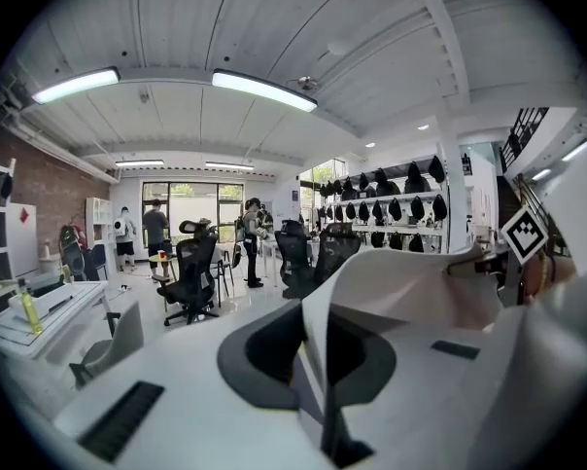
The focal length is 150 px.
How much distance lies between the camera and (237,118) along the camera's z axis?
191.8cm

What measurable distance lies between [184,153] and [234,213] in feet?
7.387

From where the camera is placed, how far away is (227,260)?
2556mm

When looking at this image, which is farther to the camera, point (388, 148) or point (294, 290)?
point (388, 148)

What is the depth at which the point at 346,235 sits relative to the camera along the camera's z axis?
1.466m

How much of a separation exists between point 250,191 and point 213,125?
98.22 inches

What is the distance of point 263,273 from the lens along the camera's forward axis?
301.7 centimetres

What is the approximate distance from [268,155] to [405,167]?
298.8 cm

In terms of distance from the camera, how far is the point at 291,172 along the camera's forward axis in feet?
14.095

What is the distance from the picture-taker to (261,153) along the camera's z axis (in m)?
3.233

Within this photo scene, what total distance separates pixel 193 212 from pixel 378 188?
459.7 centimetres

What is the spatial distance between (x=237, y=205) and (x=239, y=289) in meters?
2.876

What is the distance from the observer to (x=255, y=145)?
2885mm

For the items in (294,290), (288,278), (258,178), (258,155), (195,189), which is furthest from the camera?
(258,178)

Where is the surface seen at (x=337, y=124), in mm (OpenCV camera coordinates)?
(708, -1799, 1962)

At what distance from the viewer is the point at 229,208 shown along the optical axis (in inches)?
169.09

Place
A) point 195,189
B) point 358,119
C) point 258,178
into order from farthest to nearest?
point 258,178, point 195,189, point 358,119

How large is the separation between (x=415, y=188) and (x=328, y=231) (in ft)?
3.843

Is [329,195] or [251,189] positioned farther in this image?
[251,189]

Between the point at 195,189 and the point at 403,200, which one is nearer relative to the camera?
the point at 403,200

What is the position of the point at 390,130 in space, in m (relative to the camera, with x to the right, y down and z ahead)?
(1.570, -1.693, 1.795)

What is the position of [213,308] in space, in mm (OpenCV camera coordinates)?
(-1059, 981, 1705)

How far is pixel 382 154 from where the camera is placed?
5.166 m
